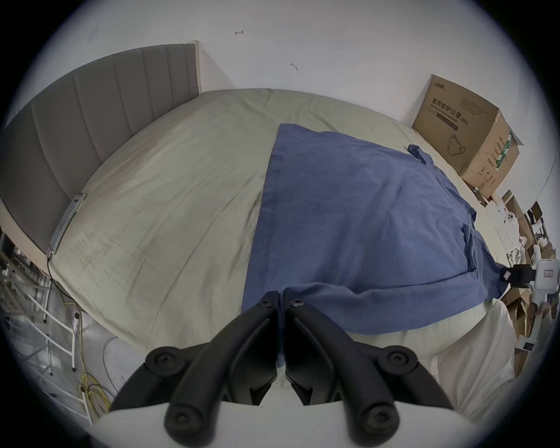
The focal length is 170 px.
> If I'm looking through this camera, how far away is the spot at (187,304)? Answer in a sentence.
It's 13.7 cm away.
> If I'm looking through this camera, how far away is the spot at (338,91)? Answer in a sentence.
It's about 77.0 cm away.
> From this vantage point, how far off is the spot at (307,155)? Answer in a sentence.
The camera is 30.6 cm from the spot at (307,155).
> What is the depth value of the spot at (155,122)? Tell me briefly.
44.5 cm, roughly.
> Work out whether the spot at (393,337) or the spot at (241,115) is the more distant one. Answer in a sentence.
The spot at (241,115), it's more distant.
